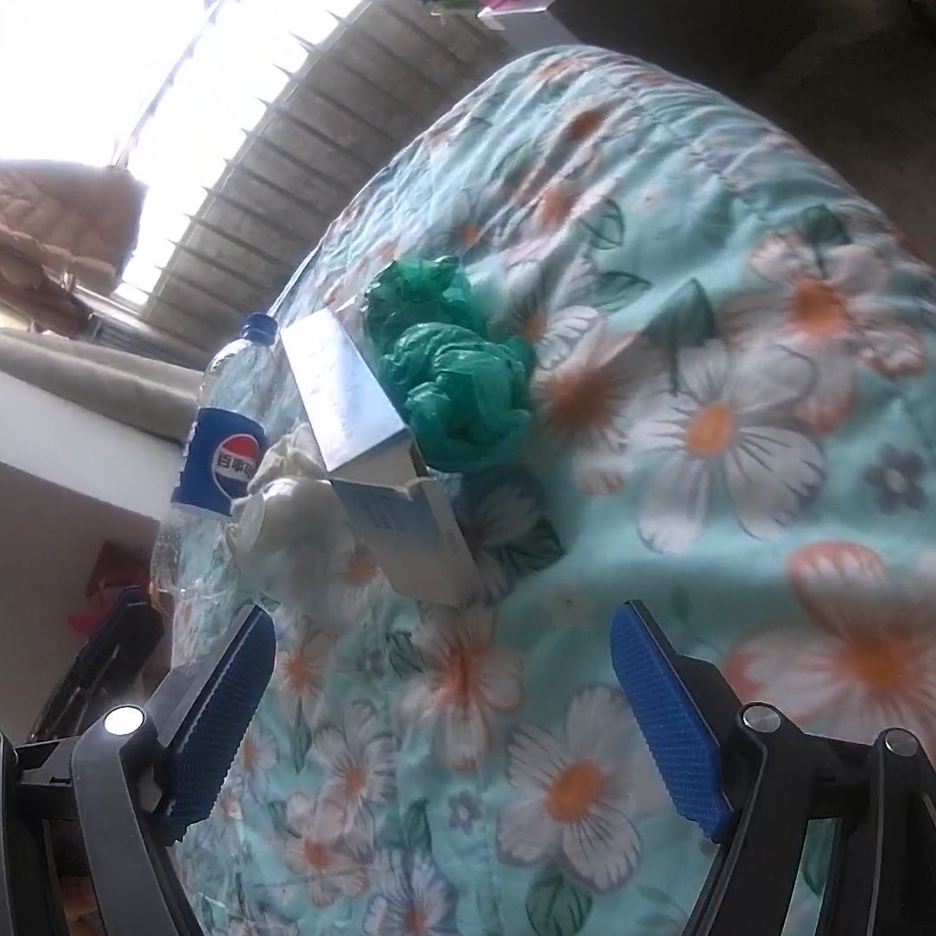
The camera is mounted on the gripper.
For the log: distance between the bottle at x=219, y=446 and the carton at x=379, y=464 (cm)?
25.9 cm
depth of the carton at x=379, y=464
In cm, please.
16.8 cm
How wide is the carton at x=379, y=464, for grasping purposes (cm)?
3.0 cm
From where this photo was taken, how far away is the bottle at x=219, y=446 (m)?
0.378 m
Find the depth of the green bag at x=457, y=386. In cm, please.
18.5 cm
